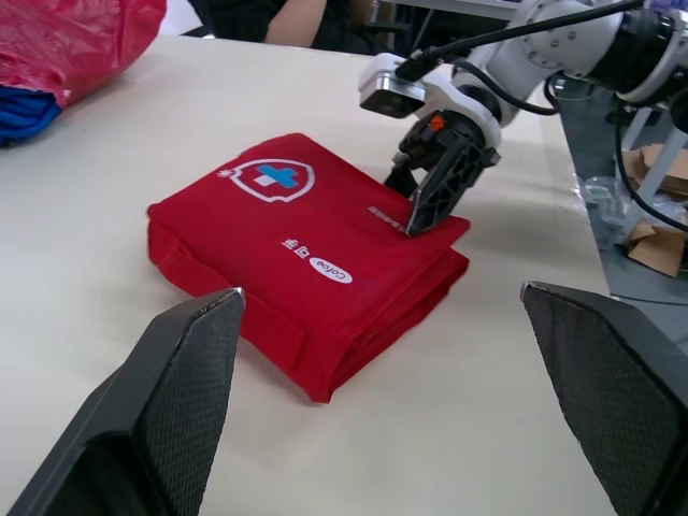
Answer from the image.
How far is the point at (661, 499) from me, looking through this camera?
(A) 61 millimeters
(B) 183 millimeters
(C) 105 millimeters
A
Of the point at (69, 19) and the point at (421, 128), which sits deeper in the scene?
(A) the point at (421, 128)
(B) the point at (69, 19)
B
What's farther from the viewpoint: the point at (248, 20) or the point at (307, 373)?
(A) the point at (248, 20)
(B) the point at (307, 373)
A
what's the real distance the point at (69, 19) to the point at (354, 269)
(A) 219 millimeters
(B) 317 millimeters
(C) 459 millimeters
C
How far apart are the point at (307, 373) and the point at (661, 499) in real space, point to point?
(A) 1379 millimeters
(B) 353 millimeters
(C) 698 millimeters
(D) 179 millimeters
D
